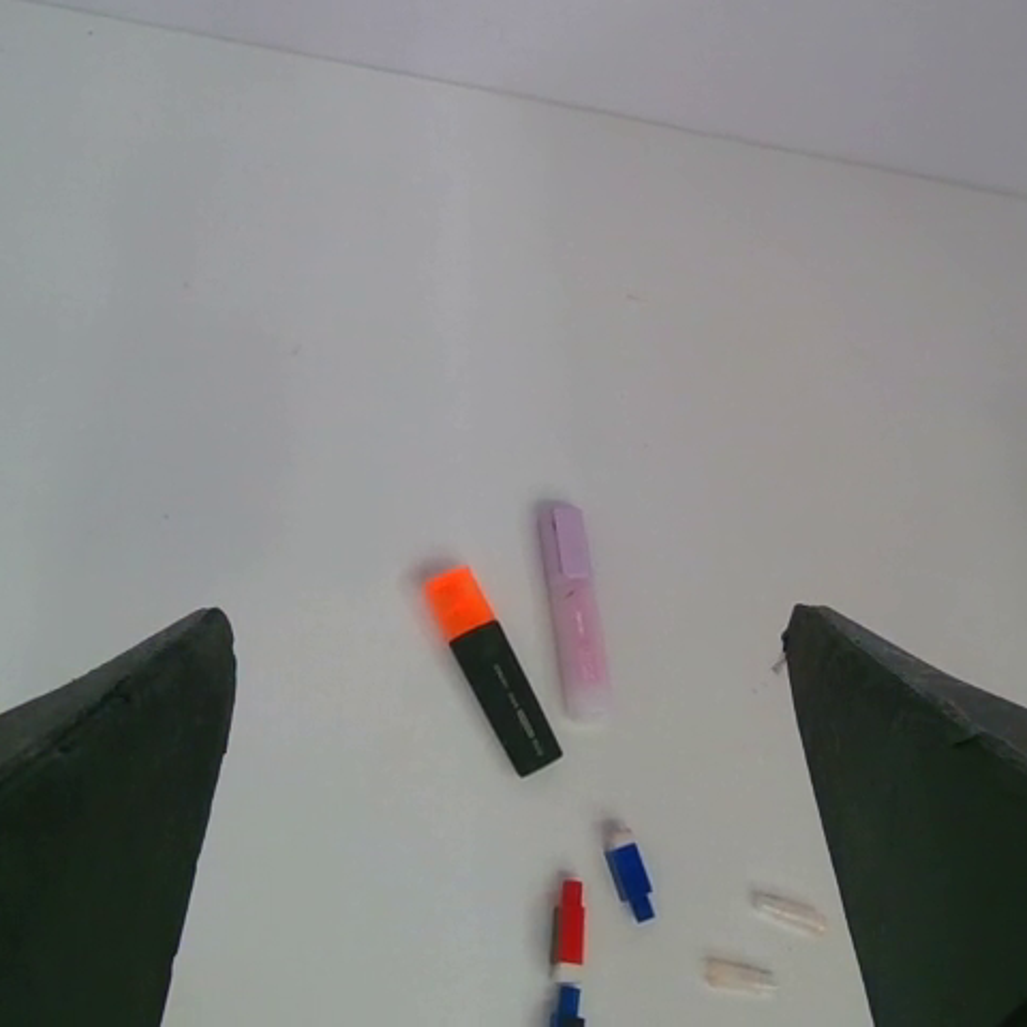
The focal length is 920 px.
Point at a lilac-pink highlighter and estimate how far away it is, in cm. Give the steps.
Pixel: (561, 518)
Edge pixels: (558, 504), (591, 722)
Size in the image = √((591 - 558)² + (722 - 504)²) = 220 px
True size ≈ 11.7 cm
Distance from the camera = focal length · true size / size in the image = 920 · 11.7 / 220 = 48.9 cm
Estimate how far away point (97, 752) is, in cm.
9.9
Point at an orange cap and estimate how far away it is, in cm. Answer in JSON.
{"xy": [454, 593], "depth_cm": 45.4}
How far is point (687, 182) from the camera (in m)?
0.672
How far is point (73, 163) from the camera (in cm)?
53.6
